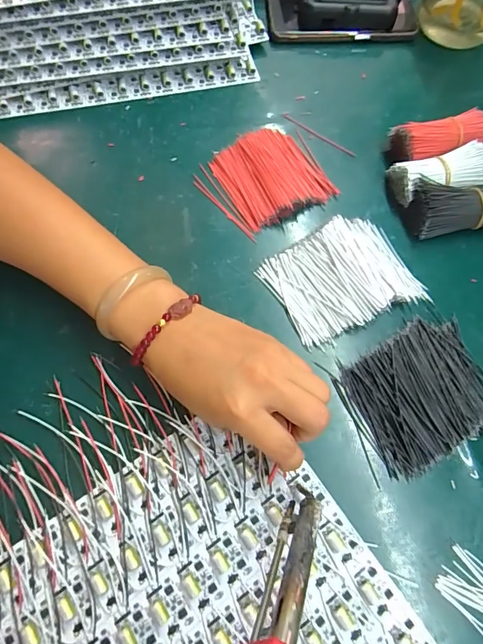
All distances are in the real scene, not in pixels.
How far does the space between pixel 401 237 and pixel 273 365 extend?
7.85 inches

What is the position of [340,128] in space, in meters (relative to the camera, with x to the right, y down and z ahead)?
(0.098, -0.193, 0.396)

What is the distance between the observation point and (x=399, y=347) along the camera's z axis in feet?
1.030

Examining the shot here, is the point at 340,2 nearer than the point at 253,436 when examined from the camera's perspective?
No

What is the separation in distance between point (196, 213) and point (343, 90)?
0.213 m

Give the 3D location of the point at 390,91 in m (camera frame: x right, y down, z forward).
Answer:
(0.158, -0.244, 0.419)

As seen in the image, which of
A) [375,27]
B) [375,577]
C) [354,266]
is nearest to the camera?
[375,577]

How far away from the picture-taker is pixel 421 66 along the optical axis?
1.449 ft

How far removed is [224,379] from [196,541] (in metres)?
0.121

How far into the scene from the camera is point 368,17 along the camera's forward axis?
0.422 m

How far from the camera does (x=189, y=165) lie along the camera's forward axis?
0.380m

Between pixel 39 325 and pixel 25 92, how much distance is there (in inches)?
9.34

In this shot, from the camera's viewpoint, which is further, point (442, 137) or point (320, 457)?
point (442, 137)

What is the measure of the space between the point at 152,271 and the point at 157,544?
7.13 inches

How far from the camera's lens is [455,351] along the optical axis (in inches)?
12.65

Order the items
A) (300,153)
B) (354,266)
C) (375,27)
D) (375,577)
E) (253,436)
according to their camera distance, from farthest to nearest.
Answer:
1. (375,27)
2. (300,153)
3. (354,266)
4. (375,577)
5. (253,436)

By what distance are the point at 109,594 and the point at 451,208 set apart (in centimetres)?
37.8

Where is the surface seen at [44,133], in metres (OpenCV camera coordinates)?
(-0.189, -0.181, 0.385)

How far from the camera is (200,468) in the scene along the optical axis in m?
0.292

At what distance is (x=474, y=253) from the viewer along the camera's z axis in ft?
1.166

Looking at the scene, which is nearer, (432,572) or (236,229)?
(432,572)

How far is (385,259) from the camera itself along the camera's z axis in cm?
34.5

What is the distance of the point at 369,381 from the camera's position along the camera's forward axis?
31.3 cm
